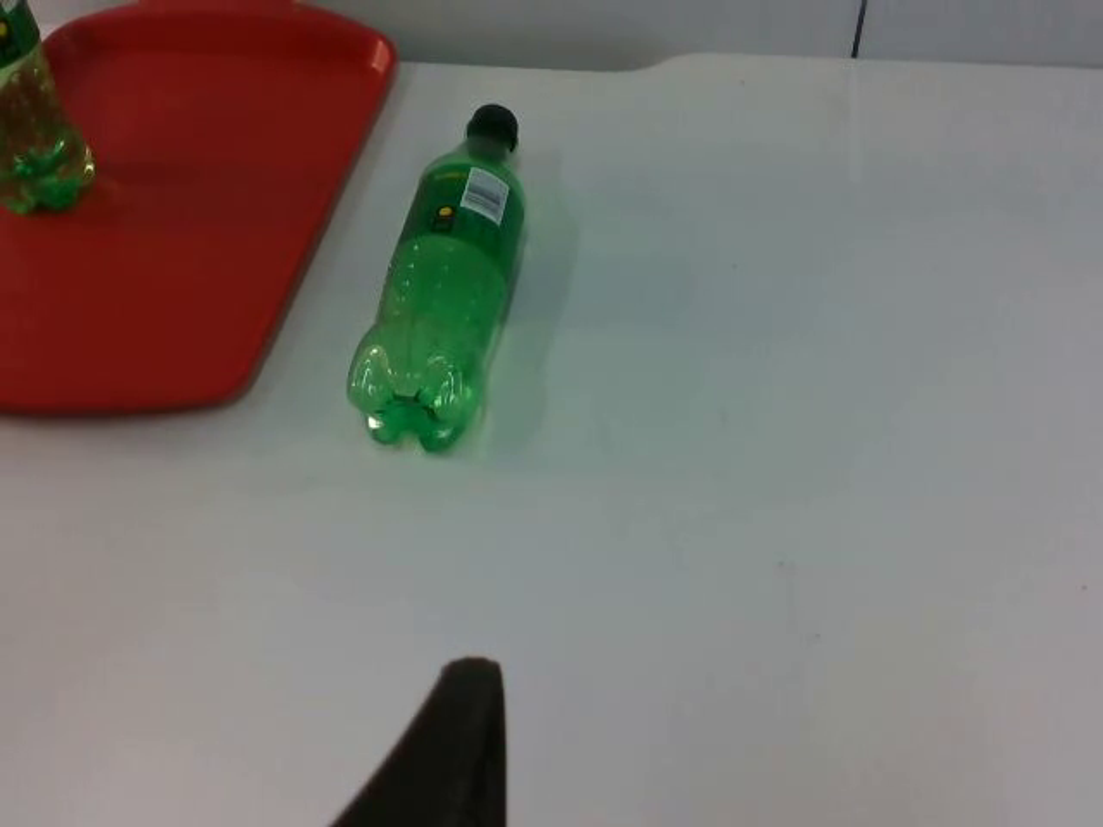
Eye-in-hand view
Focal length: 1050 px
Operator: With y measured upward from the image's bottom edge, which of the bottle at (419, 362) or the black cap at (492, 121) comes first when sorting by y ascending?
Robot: The bottle
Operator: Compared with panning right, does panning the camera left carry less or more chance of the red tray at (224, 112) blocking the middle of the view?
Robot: More
